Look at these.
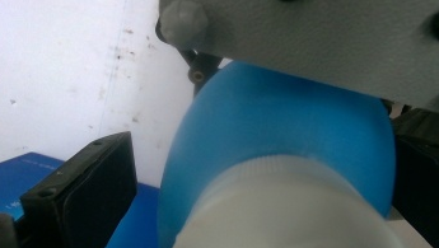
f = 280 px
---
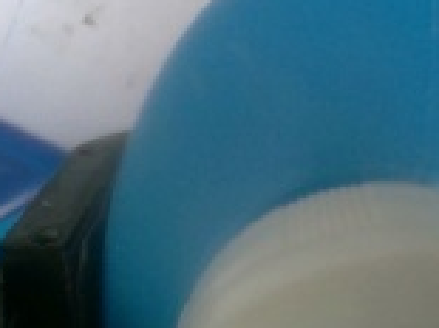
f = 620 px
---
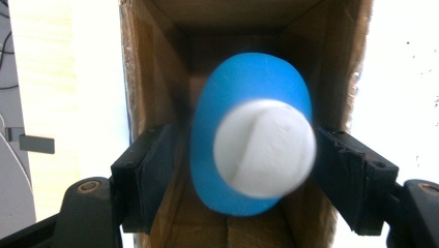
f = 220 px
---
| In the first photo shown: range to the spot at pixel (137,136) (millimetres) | 346 |
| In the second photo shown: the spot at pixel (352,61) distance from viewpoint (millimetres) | 82 |
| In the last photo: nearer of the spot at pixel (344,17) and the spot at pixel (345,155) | spot at pixel (345,155) |
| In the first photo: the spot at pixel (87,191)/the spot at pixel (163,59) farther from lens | spot at pixel (163,59) |
